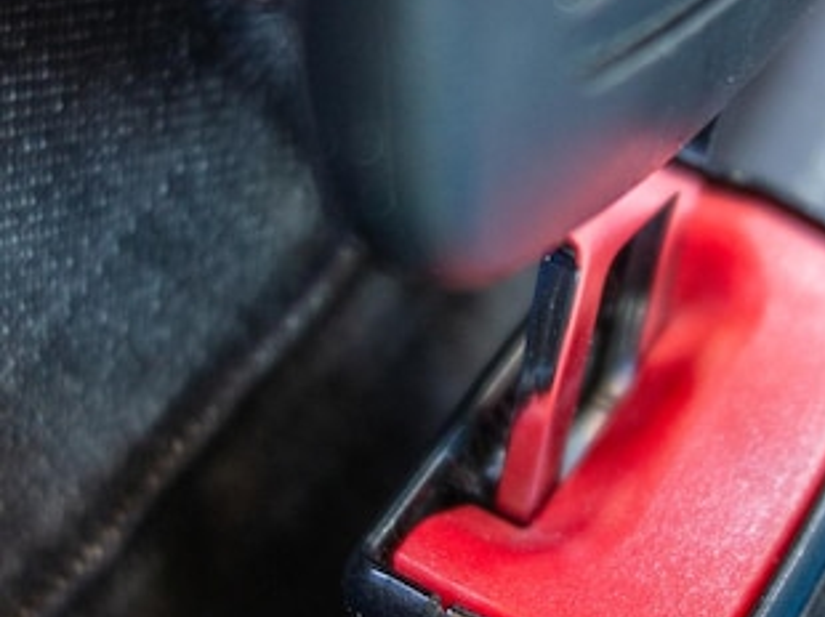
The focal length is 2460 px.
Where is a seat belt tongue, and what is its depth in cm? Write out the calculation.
Location: (589, 336)
Edges: (509, 517), (666, 168)
Span in pixels = √((666 − 509)² + (517 − 168)²) = 383 px
Actual span ≈ 2.3 cm
Depth = focal length × actual span / span in pixels = 2460 × 2.3 / 383 = 14.8 cm
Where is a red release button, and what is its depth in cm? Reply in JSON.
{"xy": [687, 456], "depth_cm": 15.0}
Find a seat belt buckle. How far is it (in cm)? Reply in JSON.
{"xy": [642, 557], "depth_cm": 14.5}
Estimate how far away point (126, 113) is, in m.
0.158
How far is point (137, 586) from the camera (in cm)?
16.9
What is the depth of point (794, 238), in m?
0.164
